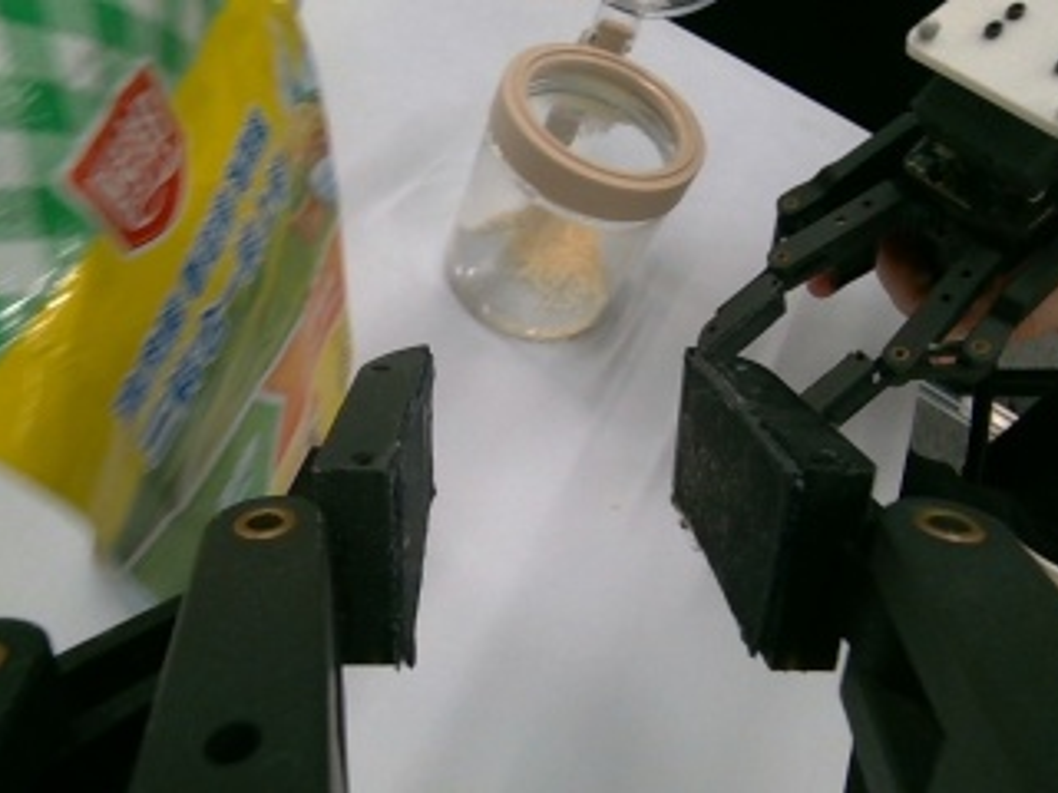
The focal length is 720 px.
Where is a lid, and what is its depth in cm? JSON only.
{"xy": [576, 90], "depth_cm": 28.5}
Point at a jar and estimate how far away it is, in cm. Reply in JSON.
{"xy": [557, 226], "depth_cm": 26.5}
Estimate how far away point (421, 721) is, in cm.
23.2
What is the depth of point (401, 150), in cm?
36.1
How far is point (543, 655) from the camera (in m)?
0.25
